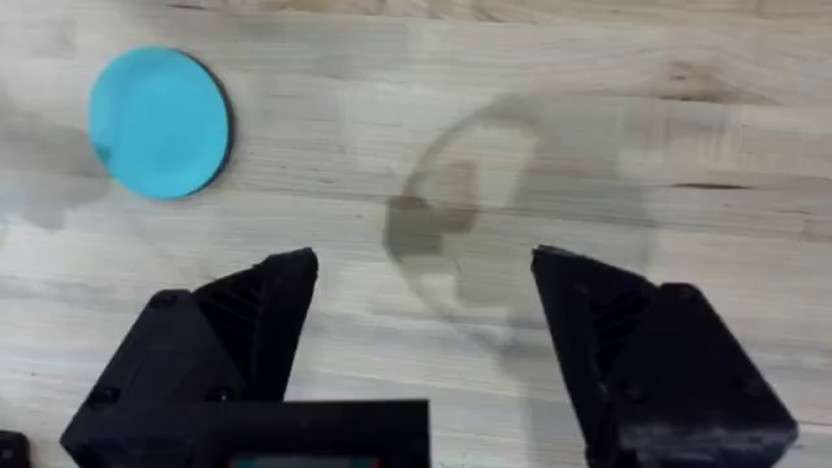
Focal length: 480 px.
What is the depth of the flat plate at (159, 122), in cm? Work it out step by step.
Real size ≈ 11.5 cm
Edge pixels: (160, 47), (160, 198)
Apparent size = 198 - 47 = 151 px
Depth = focal length × real size / apparent size = 480 × 11.5 / 151 = 36.6 cm
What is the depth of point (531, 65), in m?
0.337
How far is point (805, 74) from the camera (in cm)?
31.9
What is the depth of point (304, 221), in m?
0.374
